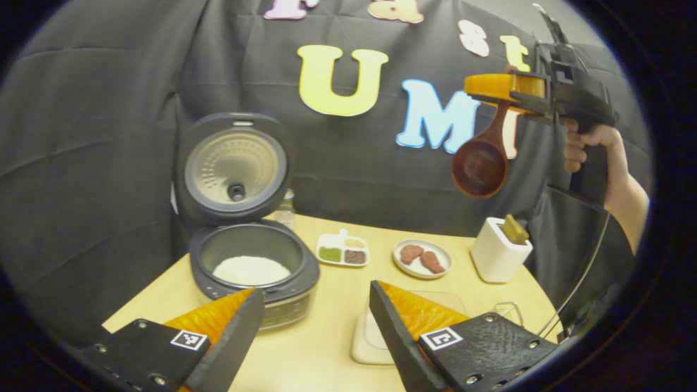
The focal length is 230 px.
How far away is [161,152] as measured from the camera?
2.103 ft

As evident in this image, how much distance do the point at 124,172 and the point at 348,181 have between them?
877 millimetres

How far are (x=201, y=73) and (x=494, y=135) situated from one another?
1003 millimetres

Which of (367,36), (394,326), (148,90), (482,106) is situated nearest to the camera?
(394,326)

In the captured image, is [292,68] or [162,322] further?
[292,68]

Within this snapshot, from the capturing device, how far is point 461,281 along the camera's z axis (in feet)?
1.92

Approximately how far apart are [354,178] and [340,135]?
0.663 feet

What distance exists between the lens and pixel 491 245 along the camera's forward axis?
1.966 feet

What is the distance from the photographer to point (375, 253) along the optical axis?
2.341ft

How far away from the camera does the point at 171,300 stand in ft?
1.09

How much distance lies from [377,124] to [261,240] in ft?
2.07

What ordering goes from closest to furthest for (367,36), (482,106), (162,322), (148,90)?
1. (162,322)
2. (148,90)
3. (367,36)
4. (482,106)

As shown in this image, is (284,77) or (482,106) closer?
(284,77)

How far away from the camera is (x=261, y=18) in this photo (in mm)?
600

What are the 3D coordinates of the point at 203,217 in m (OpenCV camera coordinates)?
(-0.302, 0.058, 0.401)

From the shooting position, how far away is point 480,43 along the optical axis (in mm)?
694

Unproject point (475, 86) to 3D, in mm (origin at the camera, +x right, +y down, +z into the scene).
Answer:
(171, -153, 223)

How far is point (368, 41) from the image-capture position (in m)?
0.69

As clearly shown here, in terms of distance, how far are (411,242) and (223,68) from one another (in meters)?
1.05

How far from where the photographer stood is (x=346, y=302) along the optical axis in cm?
48.3

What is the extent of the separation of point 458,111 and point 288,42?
2.521 feet

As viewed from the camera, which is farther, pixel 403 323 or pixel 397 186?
pixel 397 186

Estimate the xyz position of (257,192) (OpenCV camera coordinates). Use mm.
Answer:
(-198, -7, 463)
